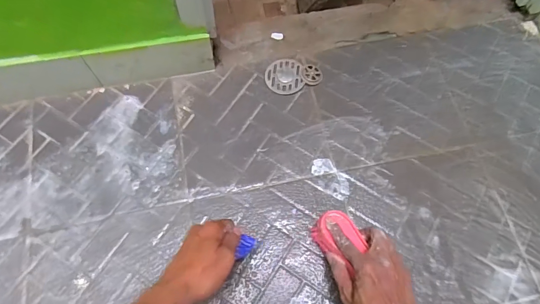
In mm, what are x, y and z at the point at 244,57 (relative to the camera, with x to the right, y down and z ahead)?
(-48, -179, 685)

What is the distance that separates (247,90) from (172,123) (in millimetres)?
145

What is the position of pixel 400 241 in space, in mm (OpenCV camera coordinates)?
(202, 139, 558)

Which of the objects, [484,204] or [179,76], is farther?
[179,76]

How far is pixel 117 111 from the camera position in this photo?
2.085ft

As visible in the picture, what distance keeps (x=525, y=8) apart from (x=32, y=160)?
3.117 feet

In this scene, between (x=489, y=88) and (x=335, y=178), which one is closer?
(x=335, y=178)

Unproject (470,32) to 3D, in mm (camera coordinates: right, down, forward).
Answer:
(391, -234, 703)

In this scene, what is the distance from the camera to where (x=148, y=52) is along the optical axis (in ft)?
1.959

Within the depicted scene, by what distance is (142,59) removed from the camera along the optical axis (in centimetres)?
60.8

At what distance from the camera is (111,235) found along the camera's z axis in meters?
0.558

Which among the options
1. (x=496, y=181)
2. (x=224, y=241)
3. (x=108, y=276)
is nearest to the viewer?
(x=224, y=241)

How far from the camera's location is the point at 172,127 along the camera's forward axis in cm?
62.6

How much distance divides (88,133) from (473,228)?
652 millimetres

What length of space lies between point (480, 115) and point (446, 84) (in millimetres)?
82

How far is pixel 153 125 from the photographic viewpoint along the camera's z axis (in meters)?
0.627

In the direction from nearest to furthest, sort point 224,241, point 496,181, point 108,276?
point 224,241
point 108,276
point 496,181

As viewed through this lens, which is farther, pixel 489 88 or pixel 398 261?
pixel 489 88

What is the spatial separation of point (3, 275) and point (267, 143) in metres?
0.446

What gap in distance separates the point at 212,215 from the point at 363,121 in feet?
1.009

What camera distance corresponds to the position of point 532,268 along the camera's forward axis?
0.548 meters

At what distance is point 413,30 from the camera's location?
2.318ft

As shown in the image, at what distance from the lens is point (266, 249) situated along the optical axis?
1.801 ft
